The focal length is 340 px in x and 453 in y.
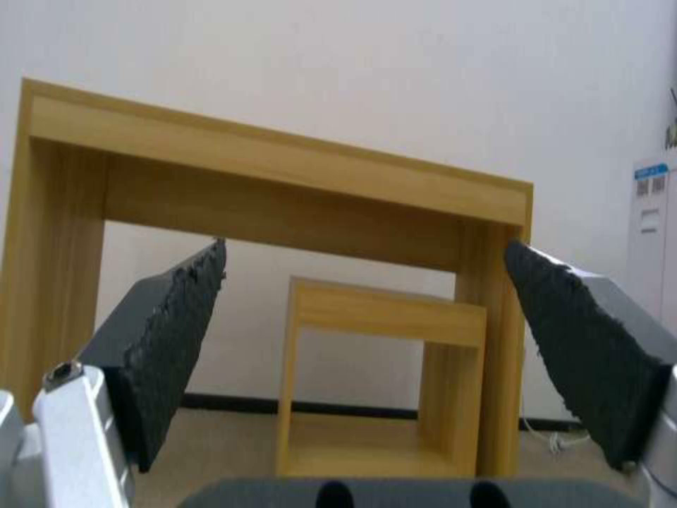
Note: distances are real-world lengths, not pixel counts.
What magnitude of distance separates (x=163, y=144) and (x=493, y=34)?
1.564m

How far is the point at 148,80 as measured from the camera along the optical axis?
139.0cm

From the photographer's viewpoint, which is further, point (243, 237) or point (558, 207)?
point (558, 207)

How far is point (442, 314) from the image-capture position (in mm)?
991

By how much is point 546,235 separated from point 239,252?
1.504 metres

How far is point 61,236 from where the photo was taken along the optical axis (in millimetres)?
886

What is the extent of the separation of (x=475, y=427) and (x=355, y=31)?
1304 mm

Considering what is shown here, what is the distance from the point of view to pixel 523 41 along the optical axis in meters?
1.680

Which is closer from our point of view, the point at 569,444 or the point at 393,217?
the point at 393,217

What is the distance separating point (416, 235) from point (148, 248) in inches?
43.33

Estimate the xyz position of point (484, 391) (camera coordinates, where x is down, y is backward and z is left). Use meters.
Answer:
(0.331, -1.077, -0.467)

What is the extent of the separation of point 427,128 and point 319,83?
0.525 meters

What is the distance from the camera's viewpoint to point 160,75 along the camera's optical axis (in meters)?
1.397

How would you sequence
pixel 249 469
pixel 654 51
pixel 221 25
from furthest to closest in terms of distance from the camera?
pixel 654 51 > pixel 221 25 > pixel 249 469

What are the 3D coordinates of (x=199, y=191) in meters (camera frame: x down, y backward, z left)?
(-0.151, -1.089, 0.447)

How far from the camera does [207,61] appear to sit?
1.428m

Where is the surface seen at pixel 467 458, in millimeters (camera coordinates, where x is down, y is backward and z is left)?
(455, -995, -382)

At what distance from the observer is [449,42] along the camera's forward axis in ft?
5.282

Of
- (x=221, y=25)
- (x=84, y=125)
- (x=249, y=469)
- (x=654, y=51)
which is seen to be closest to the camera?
(x=84, y=125)

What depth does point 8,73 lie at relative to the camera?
1.306 m

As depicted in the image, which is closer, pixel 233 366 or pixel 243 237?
pixel 243 237

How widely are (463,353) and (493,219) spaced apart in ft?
1.058

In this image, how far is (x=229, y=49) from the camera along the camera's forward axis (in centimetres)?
144.2
